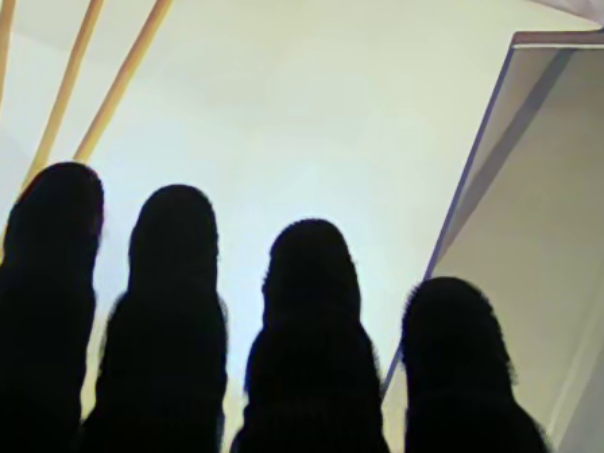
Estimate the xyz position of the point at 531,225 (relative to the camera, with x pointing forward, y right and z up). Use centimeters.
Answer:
(55.9, 15.0, 0.3)

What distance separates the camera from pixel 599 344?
0.563 meters

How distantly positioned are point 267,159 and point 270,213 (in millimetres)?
41

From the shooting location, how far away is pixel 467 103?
0.553m

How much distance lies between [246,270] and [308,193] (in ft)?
0.243

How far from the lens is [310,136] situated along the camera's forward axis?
56.3cm

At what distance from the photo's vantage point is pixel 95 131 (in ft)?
1.851

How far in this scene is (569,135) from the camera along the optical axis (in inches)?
21.71

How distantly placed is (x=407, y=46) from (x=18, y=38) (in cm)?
30.1

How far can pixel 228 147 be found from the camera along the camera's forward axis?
0.566m

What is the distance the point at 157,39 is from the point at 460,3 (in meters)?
0.219

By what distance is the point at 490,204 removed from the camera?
1.835ft

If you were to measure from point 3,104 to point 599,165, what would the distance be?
434 mm

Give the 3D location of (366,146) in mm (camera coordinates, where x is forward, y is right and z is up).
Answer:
(561, 43, 59)

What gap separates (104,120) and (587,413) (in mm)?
395

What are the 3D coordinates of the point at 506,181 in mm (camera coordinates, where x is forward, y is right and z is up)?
(558, 134, 33)

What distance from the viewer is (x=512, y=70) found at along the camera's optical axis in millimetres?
549

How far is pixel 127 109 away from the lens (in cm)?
56.4
